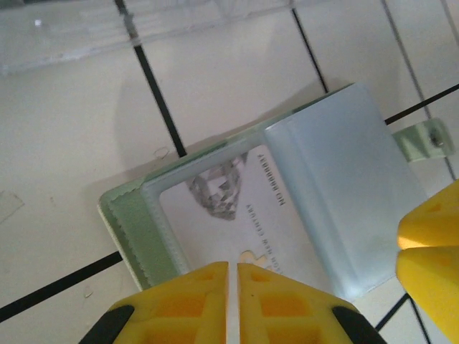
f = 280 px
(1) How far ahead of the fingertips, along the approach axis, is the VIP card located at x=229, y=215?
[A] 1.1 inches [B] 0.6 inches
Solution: A
